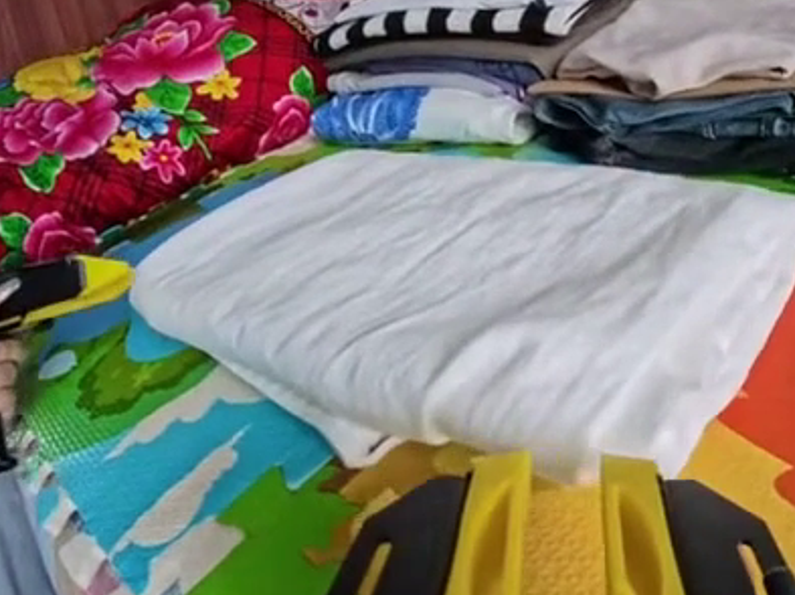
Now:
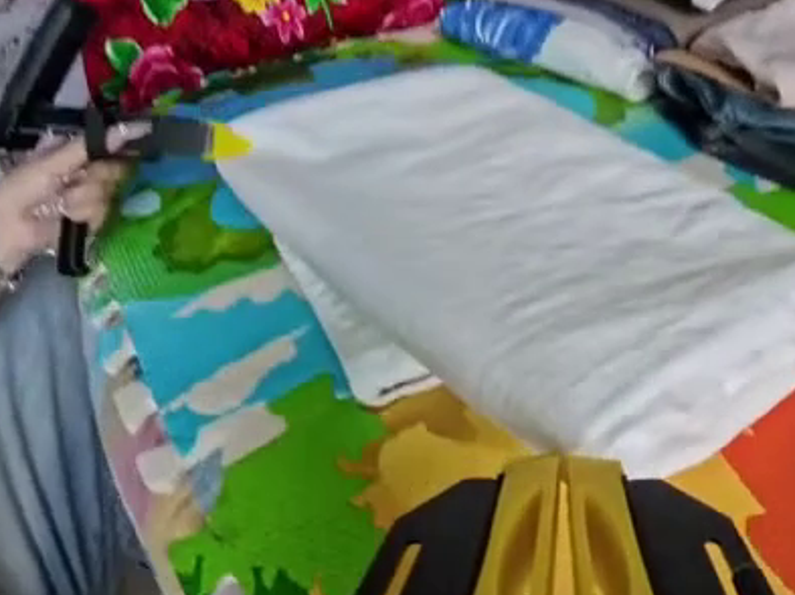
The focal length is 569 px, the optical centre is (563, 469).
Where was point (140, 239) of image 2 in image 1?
[62, 397]
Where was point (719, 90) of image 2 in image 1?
[596, 102]
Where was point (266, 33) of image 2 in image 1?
[147, 178]
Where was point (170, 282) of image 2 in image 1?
[98, 427]
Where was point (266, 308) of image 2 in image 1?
[198, 424]
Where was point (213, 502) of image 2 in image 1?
out of view
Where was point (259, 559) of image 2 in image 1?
out of view
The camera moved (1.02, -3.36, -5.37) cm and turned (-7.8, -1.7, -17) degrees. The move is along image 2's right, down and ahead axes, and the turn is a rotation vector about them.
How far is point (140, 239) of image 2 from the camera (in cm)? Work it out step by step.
Same point in image 1: (62, 397)
Lens distortion: too large to triangulate
Depth by eye ≈ 53.7 cm
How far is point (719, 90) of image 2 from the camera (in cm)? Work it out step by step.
Same point in image 1: (596, 102)
Lens distortion: too large to triangulate
Depth by eye ≈ 68.2 cm
